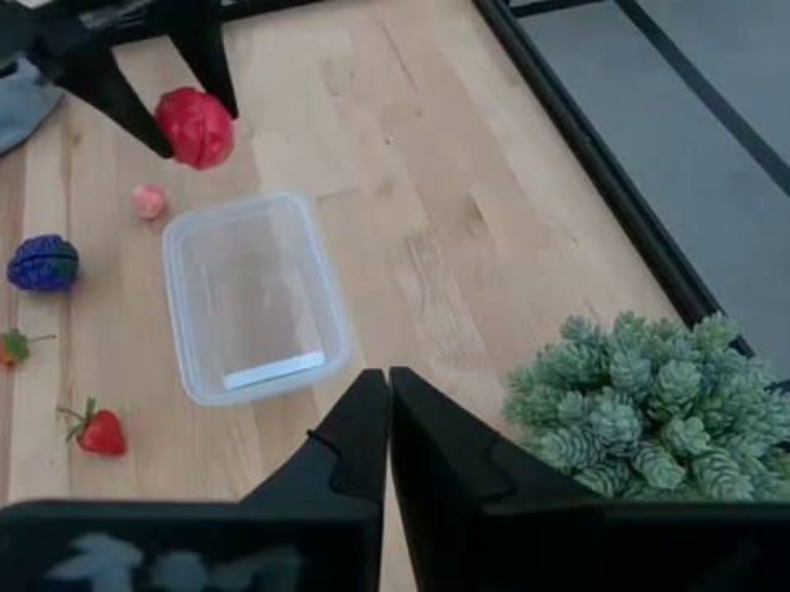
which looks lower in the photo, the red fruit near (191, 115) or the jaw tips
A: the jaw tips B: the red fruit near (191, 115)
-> A
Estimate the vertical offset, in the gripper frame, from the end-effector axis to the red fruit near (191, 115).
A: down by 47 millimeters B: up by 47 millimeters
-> B
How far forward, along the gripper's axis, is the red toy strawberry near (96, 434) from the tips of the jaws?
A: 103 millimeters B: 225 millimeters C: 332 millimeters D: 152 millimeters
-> B
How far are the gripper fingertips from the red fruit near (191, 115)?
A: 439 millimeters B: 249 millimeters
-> B
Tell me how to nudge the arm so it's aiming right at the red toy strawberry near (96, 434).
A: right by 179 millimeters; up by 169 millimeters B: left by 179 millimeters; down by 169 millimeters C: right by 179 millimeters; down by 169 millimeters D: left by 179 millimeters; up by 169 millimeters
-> B
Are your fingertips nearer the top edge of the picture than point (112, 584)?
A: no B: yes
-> B
